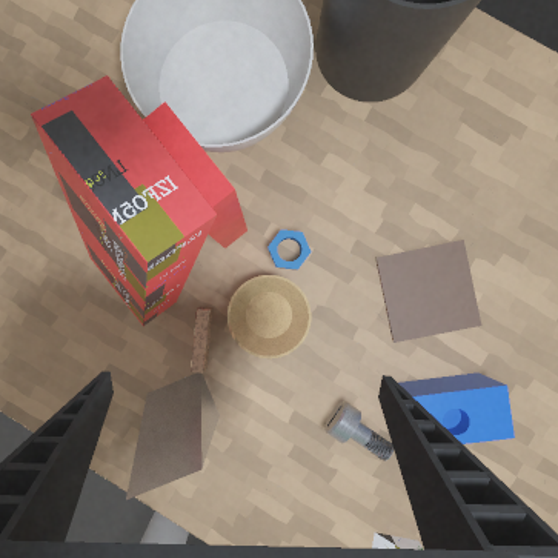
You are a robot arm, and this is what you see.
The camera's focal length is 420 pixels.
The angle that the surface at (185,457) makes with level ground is 69°.
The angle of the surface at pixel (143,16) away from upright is 10°.
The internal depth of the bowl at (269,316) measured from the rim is 2.2 cm.
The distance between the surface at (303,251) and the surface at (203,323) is 12.5 cm.
